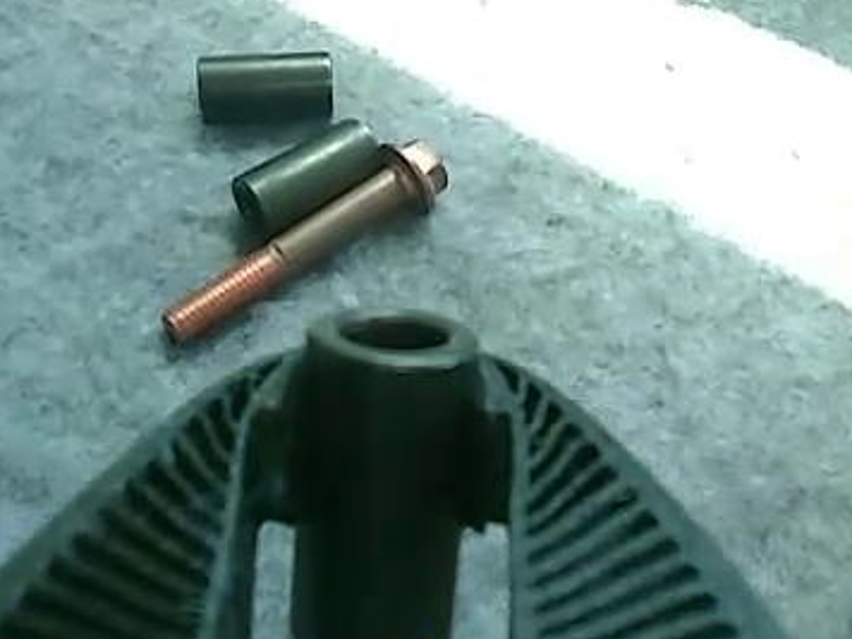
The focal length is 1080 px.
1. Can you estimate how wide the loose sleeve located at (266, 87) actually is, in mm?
I'd estimate 18 mm.
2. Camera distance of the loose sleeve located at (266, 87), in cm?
27.6 cm, roughly.
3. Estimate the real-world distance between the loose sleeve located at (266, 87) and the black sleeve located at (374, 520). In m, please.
Approximately 0.175 m.
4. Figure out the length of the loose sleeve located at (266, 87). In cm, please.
Approximately 3.4 cm.
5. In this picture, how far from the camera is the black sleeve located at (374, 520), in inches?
I'd say 4.6 in.
